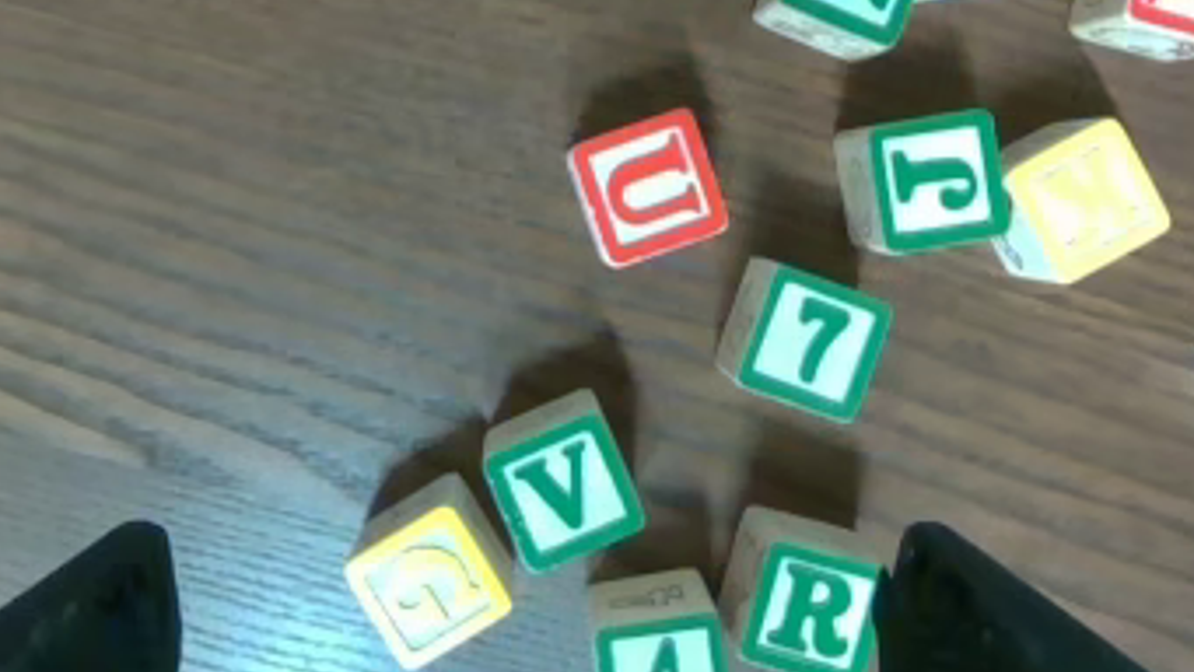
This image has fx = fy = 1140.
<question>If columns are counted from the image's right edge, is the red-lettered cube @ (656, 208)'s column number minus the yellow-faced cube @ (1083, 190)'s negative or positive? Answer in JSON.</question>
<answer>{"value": "positive"}</answer>
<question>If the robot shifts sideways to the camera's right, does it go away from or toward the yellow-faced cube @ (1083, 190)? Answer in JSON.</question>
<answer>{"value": "toward"}</answer>
